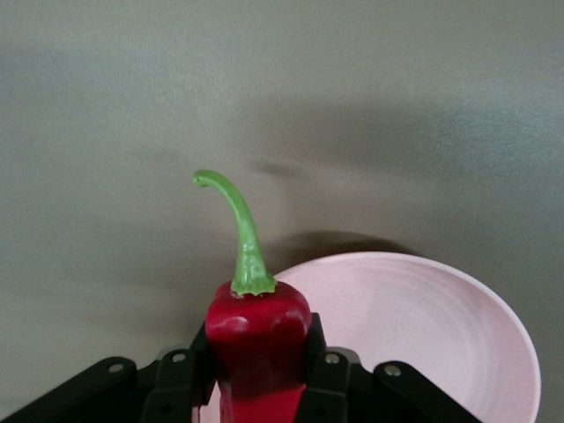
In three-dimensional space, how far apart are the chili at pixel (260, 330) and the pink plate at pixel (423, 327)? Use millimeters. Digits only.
127
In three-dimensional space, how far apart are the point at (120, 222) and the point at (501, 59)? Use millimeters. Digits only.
225
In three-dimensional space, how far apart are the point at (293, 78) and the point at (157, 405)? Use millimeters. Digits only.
153
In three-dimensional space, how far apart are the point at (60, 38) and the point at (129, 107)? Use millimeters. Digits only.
47
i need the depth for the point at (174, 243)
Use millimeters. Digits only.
205
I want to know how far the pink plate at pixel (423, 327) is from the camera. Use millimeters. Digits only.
204
